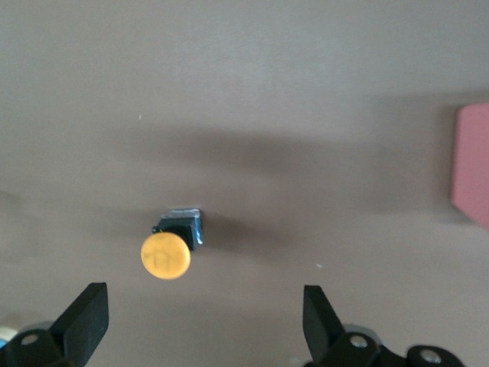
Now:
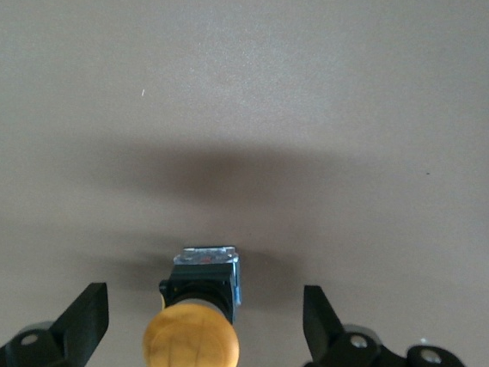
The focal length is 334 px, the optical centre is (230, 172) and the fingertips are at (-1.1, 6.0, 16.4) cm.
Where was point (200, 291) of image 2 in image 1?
[173, 230]
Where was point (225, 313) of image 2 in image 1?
[187, 242]
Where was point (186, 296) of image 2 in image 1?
[165, 232]
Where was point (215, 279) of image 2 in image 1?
[183, 225]
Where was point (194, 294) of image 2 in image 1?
[170, 231]
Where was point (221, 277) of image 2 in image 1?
[186, 224]
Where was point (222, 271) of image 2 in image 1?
[187, 221]
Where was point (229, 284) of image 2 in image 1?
[190, 228]
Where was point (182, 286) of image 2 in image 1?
[164, 228]
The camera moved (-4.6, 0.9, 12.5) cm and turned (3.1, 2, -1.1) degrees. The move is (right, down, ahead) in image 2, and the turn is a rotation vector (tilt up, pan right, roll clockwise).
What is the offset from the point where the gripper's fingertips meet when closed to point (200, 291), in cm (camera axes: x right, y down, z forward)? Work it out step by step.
Same point in image 1: (173, 230)
Lens distortion: small
With the camera's turn undone = (173, 230) rotated by (-3.1, -2, 1.1) degrees = (159, 248)
Parallax in y = 248 - 291 = -43 px
Pixels from centre = 248 - 172 = 76 px
Depth = (focal length * move down - pixels from centre * move ahead) / parallax = (334 * 0.9 - 76 * 12.5) / (-43) = (300.6 - 950) / (-43) = -649.4 / (-43) = 15.1 cm
Right of the camera = (x - centre x) * depth / focal length = (200 - 230) * 15.1 / 334 = -1.4 cm
Down from the camera = (y - centre y) * depth / focal length = (291 - 172) * 15.1 / 334 = 5.4 cm
Offset = (right, down, depth) - fingertips = (-1.4, 5.4, 15.1) - (-1.1, 6.0, 16.4) = (-0.3, -0.6, -1.3) cm
Between the fingers? yes
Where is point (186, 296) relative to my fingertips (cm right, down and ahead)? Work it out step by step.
Same point in image 1: (165, 232)
Lens distortion: small
With the camera's turn undone = (165, 232) rotated by (-3.1, -2, 1.1) degrees = (151, 250)
Parallax in y = 250 - 296 = -46 px
Pixels from centre = 250 - 172 = 78 px
Depth = (focal length * move down - pixels from centre * move ahead) / parallax = (334 * 0.9 - 78 * 12.5) / (-46) = (300.6 - 975) / (-46) = -674.4 / (-46) = 14.7 cm
Right of the camera = (x - centre x) * depth / focal length = (186 - 230) * 14.7 / 334 = -1.9 cm
Down from the camera = (y - centre y) * depth / focal length = (296 - 172) * 14.7 / 334 = 5.5 cm
Offset = (right, down, depth) - fingertips = (-1.9, 5.5, 14.7) - (-1.1, 6.0, 16.4) = (-0.8, -0.5, -1.7) cm
Between the fingers? yes
